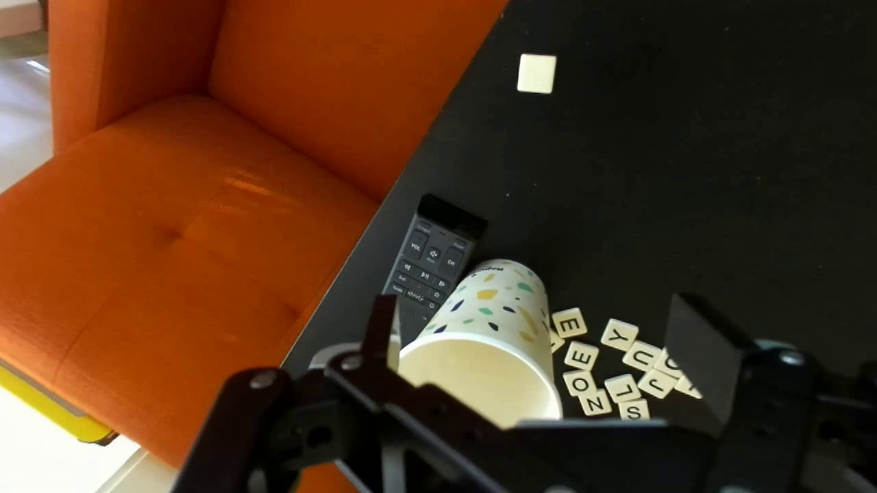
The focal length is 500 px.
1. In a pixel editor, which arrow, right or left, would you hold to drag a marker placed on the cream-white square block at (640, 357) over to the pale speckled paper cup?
left
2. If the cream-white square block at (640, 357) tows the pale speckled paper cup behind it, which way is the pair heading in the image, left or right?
right
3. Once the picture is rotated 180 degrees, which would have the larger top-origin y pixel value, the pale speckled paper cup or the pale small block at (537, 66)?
the pale small block
